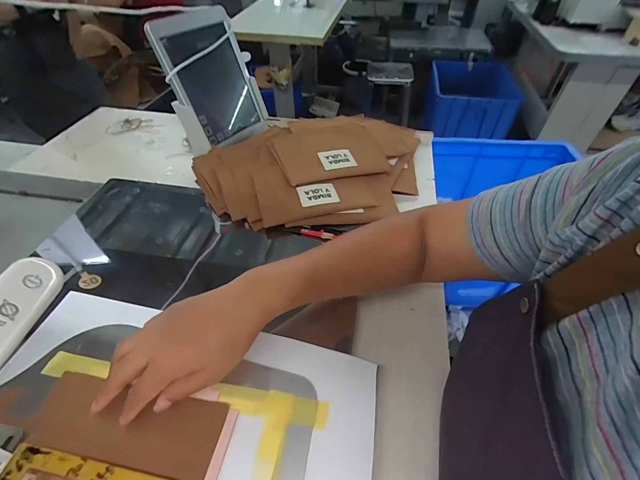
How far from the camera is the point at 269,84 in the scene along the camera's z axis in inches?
95.53

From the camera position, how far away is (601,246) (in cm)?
21.4

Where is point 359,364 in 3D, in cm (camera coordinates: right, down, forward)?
(4.2, 13.1, 33.9)

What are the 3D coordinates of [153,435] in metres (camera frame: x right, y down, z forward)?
(-0.155, 0.181, 0.297)

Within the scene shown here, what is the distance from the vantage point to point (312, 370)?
33.6 centimetres

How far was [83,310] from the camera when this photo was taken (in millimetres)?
385

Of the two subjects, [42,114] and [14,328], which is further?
[42,114]

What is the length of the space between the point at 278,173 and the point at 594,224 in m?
0.395

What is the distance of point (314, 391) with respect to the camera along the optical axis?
32.3 cm

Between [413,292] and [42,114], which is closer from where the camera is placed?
[413,292]

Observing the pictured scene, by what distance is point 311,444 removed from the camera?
29.3 cm

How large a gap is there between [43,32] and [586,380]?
177.2 centimetres

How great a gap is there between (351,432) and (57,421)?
277 millimetres

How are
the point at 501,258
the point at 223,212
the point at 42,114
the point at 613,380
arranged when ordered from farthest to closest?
the point at 42,114 → the point at 223,212 → the point at 501,258 → the point at 613,380

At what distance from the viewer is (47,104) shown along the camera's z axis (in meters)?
1.286

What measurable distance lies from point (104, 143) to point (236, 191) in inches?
15.42

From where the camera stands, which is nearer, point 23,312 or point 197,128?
point 23,312

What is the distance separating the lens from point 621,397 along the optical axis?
172 millimetres

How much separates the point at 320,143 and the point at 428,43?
218.6 centimetres

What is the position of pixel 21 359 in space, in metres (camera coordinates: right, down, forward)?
(-0.326, 0.130, 0.349)

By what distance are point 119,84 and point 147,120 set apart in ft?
3.886

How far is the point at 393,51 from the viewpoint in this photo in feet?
8.191

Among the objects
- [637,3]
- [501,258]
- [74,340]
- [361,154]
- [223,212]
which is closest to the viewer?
[501,258]
